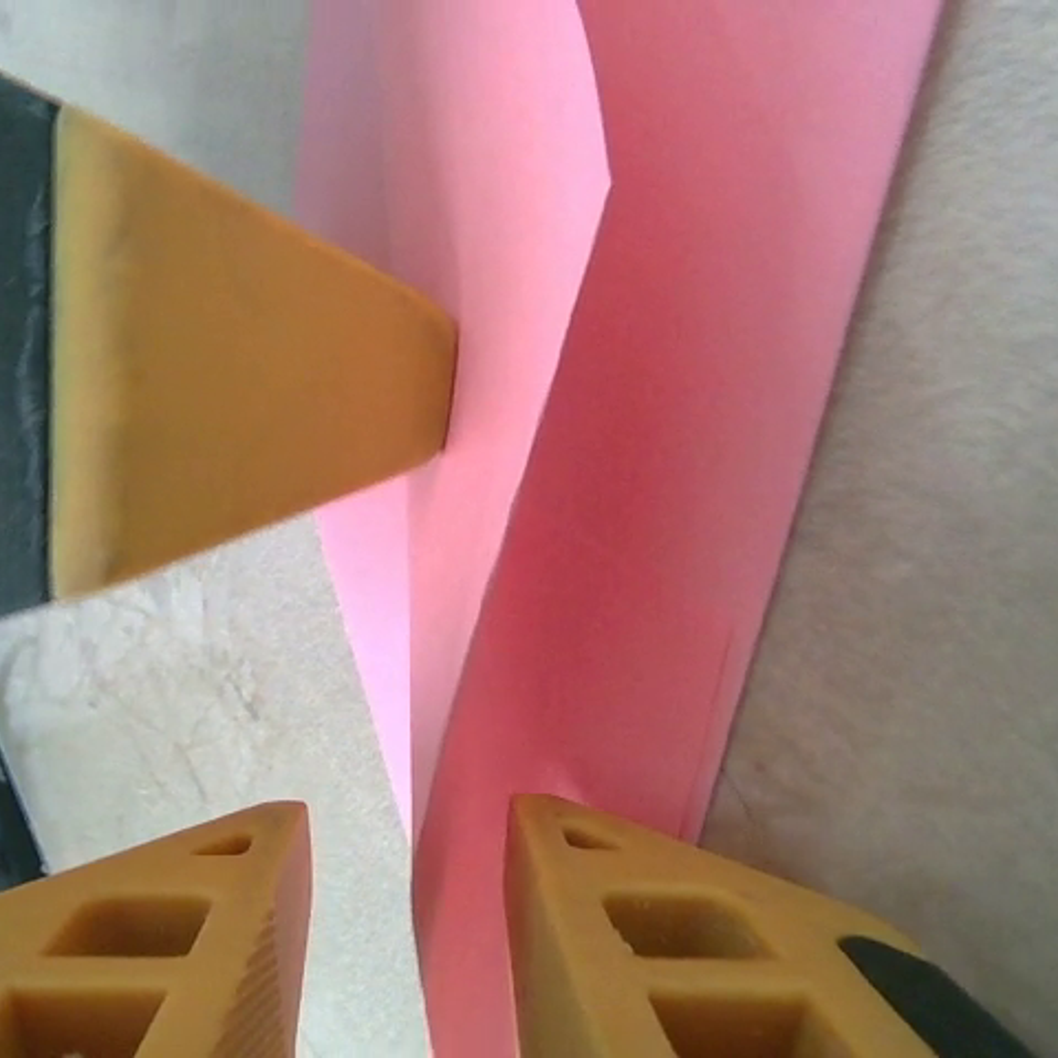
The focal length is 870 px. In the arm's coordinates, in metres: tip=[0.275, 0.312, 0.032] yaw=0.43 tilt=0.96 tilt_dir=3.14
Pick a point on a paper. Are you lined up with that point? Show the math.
Paper: pixel (675, 441)
Where the gripper would land if lowered straight down: (498, 805)
Error right in the image ≈ 0.018 m
Error up in the image ≈ 0.042 m
Image right, in the arm's axes = (cos(yaw), sin(yaw)) = (cos(0.43), sin(0.43)) = (0.909, 0.417)
Image up, in the arm's axes = (-sin(yaw), cos(yaw)) = (-0.417, 0.909)
Move = error right * image right + error up * image up = 0.018 * (0.909, 0.417) + 0.042 * (-0.417, 0.909) = (-0.001, 0.046) m
Target = tip + move = (0.275, 0.312) + (-0.001, 0.046) = (0.274, 0.358) m
Length of the move = sqrt((-0.001)^2 + 0.046^2) = 0.046 m
Lined up (within 0.02 m)? 0.046 >= 0.02, so no
